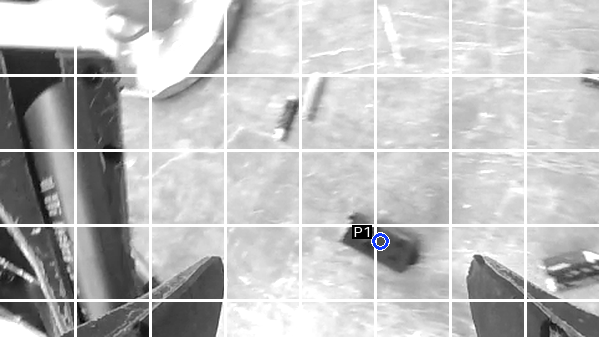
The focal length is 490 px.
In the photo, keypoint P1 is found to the right of the gripper.
